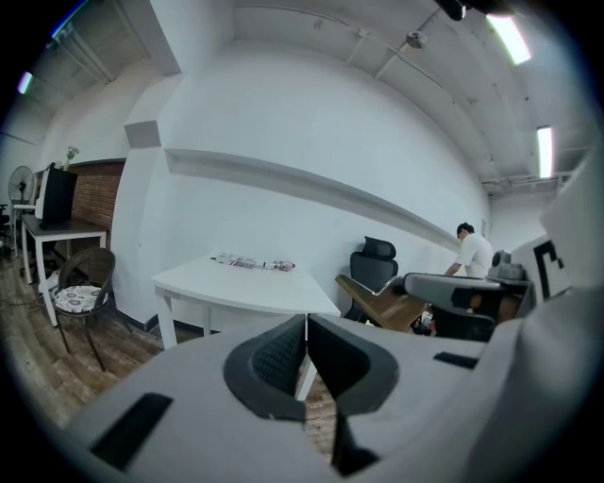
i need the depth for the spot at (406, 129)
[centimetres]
111.3 centimetres.
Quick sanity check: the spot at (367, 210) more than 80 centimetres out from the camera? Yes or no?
Yes.
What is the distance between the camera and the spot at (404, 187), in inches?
44.3 inches.
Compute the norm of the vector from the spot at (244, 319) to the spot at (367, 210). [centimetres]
145.3 centimetres.
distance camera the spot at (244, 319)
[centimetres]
108.0 centimetres.
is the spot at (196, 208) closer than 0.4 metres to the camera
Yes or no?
No.
